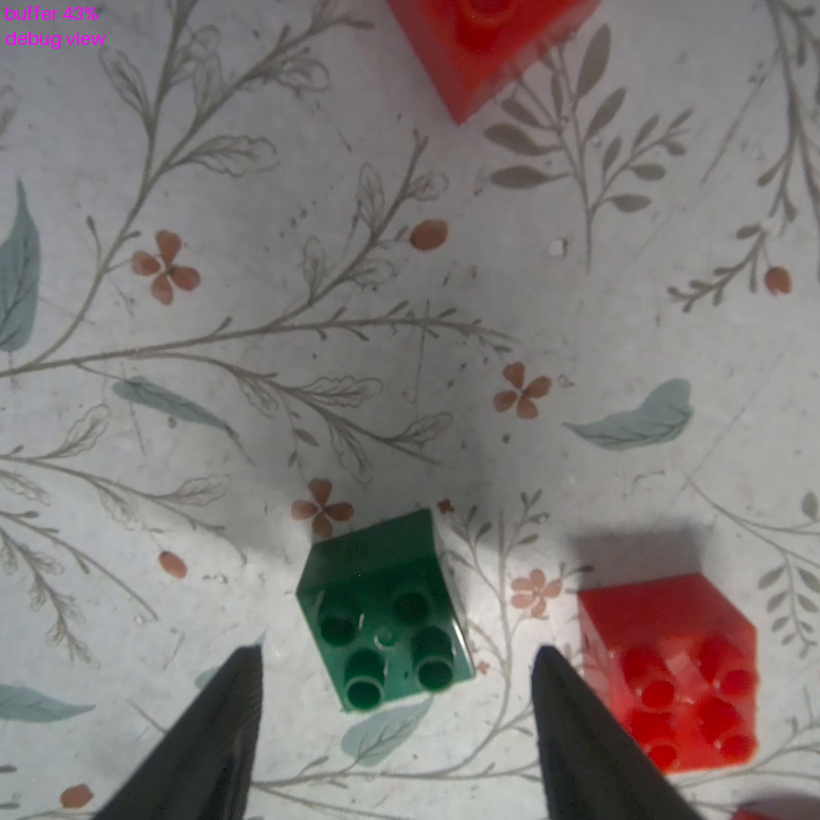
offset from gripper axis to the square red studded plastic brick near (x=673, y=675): Right: 6.0 cm, down: 0.4 cm.
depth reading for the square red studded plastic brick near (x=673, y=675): 9.8 cm.
